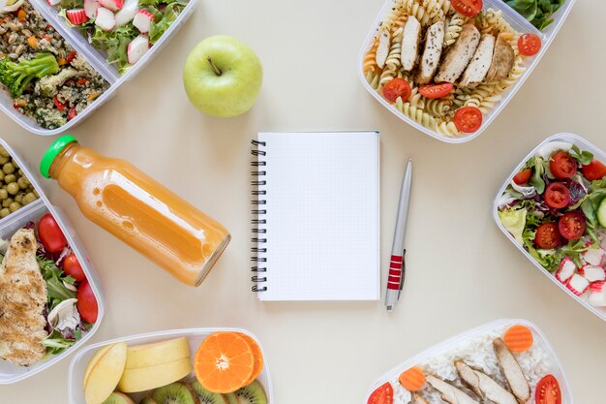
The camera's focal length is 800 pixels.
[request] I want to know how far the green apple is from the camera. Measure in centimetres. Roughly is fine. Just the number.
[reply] 69
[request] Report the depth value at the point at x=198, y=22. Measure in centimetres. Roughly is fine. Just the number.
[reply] 75
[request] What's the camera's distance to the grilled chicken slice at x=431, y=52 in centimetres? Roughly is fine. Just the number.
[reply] 70
